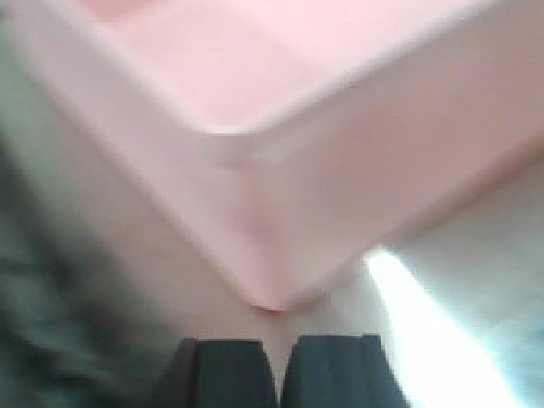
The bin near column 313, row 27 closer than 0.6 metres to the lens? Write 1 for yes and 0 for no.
1
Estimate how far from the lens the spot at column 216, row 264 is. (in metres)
About 0.307 metres
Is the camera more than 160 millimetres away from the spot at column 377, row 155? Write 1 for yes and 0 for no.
1
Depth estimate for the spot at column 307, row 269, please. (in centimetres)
About 28.9 centimetres
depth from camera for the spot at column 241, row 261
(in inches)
About 10.8 inches
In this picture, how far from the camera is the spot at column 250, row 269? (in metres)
About 0.276 metres
